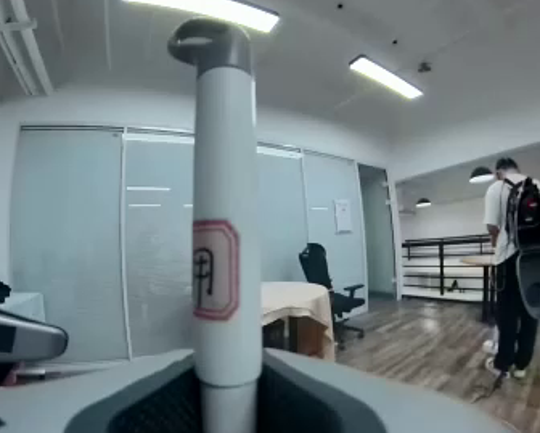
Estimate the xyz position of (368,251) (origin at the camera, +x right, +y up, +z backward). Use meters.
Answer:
(1.818, -0.630, -4.347)

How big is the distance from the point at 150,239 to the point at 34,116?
174.6cm

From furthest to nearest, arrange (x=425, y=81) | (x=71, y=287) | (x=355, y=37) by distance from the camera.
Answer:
1. (x=425, y=81)
2. (x=355, y=37)
3. (x=71, y=287)

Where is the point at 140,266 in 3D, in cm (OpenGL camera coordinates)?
(-120.7, -46.6, -204.3)

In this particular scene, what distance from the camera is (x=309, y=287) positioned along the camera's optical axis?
2005mm

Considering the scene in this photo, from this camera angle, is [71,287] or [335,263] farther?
[335,263]

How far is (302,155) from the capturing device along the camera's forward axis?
3321 mm

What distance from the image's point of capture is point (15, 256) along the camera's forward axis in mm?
1432

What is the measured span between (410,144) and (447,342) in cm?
329.1

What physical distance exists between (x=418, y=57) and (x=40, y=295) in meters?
5.508

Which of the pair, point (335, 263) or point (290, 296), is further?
point (335, 263)

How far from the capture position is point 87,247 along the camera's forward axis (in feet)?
5.943

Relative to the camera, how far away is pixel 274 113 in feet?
10.380

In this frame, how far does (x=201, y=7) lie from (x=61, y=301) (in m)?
2.735

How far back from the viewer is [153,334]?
2.001 metres

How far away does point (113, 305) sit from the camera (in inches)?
72.96

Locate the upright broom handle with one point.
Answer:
[224, 216]

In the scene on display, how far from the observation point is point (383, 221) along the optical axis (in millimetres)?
4362
